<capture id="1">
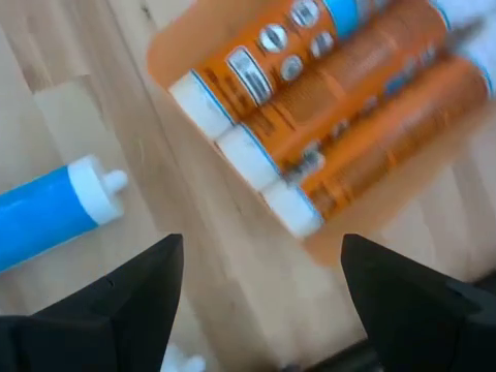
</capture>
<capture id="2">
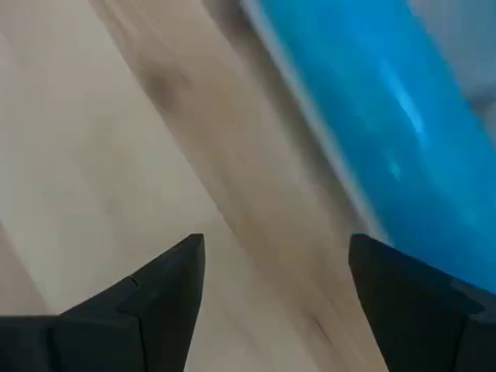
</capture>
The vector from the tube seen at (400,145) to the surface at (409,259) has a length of 3 cm.
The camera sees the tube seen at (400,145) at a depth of 10 cm.
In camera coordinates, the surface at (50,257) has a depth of 14 cm.
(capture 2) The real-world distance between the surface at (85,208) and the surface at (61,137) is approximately 3 cm.
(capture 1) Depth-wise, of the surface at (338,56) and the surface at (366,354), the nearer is the surface at (338,56).
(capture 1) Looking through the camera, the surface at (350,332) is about 30 cm away.
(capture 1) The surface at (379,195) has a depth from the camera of 30 cm.
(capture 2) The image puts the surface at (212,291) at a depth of 14 cm.
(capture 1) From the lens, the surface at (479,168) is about 32 cm away.
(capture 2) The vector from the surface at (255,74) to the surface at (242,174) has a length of 4 cm.
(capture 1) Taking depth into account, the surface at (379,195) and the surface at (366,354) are 14 cm apart.
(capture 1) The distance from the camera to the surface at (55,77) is 24 cm.
